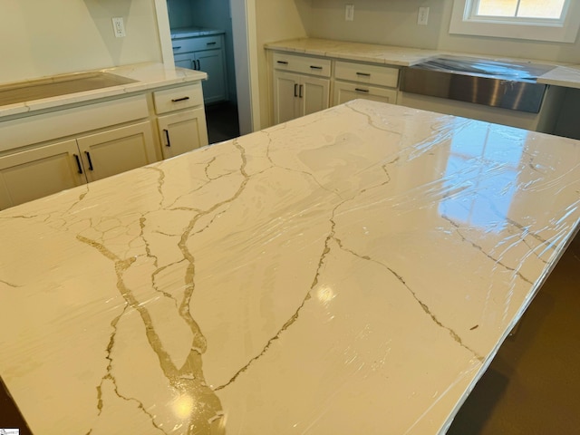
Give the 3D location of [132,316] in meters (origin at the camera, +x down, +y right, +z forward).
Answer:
(0.17, -0.28, 0.73)

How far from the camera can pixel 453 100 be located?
8.79ft

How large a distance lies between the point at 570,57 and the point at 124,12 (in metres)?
2.89

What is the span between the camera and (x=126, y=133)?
2291mm

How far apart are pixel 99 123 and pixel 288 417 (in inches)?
80.2

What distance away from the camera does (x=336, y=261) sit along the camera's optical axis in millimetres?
868

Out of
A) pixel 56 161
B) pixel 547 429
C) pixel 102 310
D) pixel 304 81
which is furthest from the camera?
pixel 304 81

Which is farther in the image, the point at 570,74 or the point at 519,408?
the point at 570,74

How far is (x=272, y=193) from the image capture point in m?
1.13

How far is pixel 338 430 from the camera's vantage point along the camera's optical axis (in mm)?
559

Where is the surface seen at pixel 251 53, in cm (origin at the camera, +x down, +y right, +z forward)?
(-141, -33, 358)

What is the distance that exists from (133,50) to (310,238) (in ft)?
7.84

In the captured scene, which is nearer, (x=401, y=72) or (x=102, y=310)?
(x=102, y=310)

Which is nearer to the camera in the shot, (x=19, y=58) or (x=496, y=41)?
(x=19, y=58)

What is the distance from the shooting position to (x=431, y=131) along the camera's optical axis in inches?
61.2

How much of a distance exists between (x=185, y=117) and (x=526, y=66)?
222 cm

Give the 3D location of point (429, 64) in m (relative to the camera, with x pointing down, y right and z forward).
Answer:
(-1.04, 0.95, 2.83)

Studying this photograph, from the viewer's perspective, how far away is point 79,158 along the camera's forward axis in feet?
7.08

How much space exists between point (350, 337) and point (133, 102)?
201cm

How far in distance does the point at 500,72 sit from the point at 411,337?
2.42 m

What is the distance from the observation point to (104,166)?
2.28 meters

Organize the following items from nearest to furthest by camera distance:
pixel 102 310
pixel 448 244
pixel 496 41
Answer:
1. pixel 102 310
2. pixel 448 244
3. pixel 496 41

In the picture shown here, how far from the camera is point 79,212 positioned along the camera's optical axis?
3.42ft
